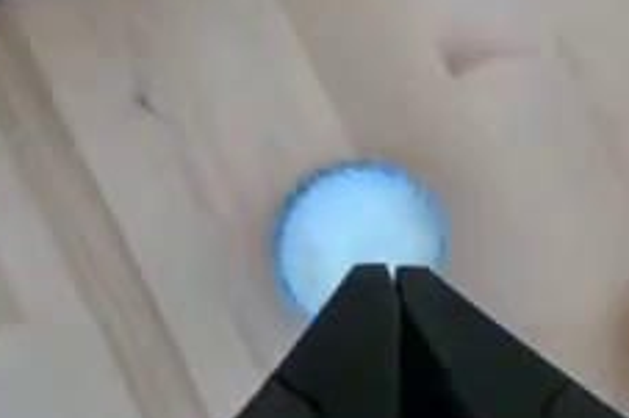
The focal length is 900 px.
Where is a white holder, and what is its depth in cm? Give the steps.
Position in the image: (361, 225)
Opposite edges: (275, 259), (433, 200)
Span in pixels = √((433 − 275)² + (259 − 200)²) = 169 px
Physical span ≈ 5.9 cm
Depth = focal length × physical span ÷ span in pixels = 900 × 5.9 ÷ 169 = 31.4 cm
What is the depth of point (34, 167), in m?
0.345
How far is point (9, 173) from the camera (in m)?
0.345
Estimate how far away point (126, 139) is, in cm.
34.6
